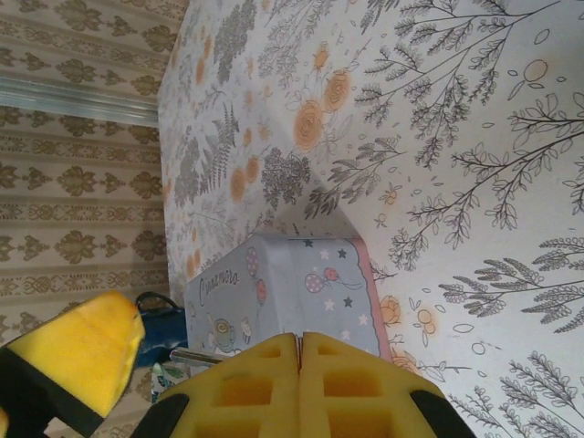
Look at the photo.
| distance camera to the rectangular pastel blue-pink cartoon tin @ (x=283, y=293) | 19 cm |
| camera range to the spot at pixel (x=161, y=375) | 52 cm |
| the spot at pixel (x=519, y=407) depth | 15 cm |
| Distance (the spot at pixel (x=161, y=375), the spot at pixel (x=173, y=409)) | 53 cm |
| depth to the spot at pixel (x=398, y=360) | 21 cm |
| est. distance the spot at pixel (x=196, y=91) to the rectangular pastel blue-pink cartoon tin @ (x=283, y=293) | 46 cm |
| farther from lens, the spot at pixel (x=173, y=409) or the spot at pixel (x=329, y=85) | the spot at pixel (x=329, y=85) |
| depth to the spot at pixel (x=19, y=359) | 16 cm |
